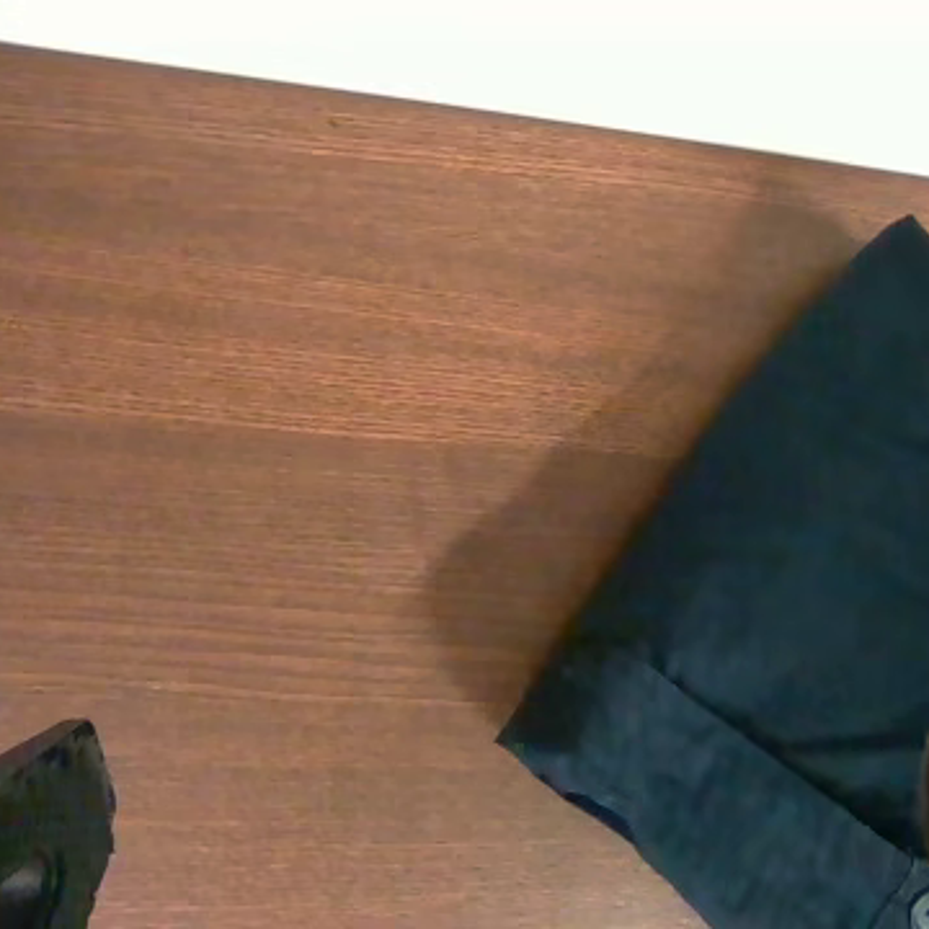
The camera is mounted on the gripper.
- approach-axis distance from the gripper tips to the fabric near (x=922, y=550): 24 centimeters
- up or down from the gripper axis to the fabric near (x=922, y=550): down
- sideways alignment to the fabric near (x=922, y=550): right: 17 centimeters
